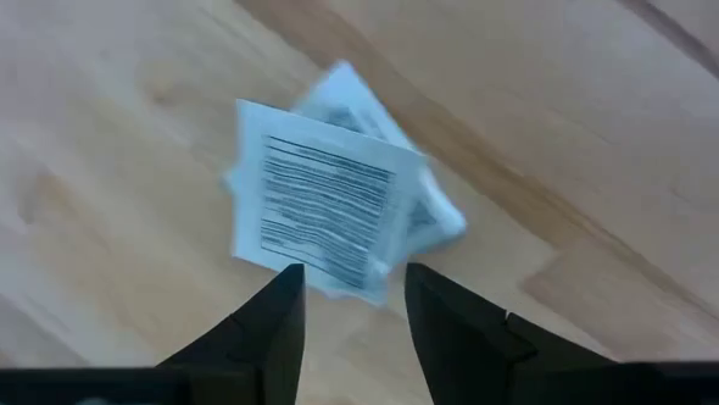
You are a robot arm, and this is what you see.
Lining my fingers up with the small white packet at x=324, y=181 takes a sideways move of 1cm to the left.
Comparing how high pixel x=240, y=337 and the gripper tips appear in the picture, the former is lower.
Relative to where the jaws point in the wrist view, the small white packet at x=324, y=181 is 3cm up.
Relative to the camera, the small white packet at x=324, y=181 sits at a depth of 11cm.
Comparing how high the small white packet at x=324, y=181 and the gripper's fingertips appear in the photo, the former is higher.
